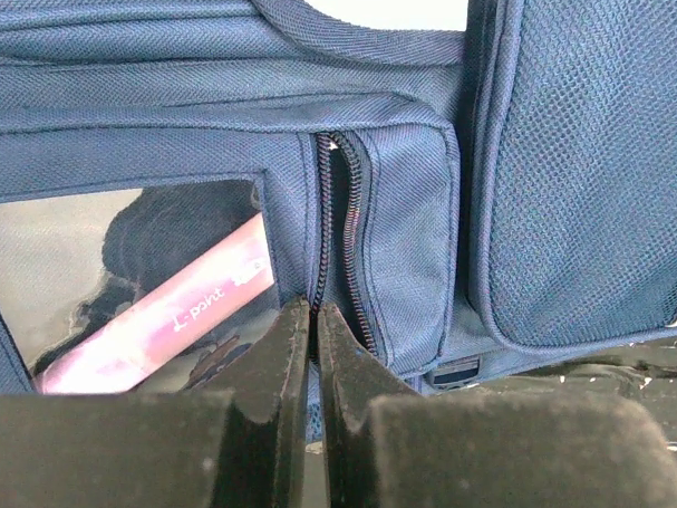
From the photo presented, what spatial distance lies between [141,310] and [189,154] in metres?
0.054

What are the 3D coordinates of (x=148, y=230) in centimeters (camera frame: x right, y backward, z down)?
(-6.0, -15.0, -0.7)

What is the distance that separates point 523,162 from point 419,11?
0.059 meters

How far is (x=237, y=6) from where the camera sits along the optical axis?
0.139 m

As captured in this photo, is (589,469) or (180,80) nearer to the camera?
(589,469)

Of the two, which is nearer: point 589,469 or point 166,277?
point 589,469

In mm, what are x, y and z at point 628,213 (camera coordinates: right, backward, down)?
(103, -173, -14)

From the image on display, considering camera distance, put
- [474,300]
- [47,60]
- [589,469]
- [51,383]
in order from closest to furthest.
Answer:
[589,469]
[47,60]
[51,383]
[474,300]

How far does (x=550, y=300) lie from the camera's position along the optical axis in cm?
18.5

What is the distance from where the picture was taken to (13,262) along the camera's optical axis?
144mm

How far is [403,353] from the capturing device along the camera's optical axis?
0.619ft

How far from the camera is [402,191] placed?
165 mm

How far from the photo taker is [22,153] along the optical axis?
0.433 ft

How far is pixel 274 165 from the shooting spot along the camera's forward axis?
150 mm

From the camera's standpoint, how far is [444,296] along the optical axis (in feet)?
0.624

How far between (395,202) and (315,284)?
3.9cm

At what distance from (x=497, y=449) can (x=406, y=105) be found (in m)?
0.143

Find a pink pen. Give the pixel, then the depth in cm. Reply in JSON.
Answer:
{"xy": [157, 316], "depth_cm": 15.7}
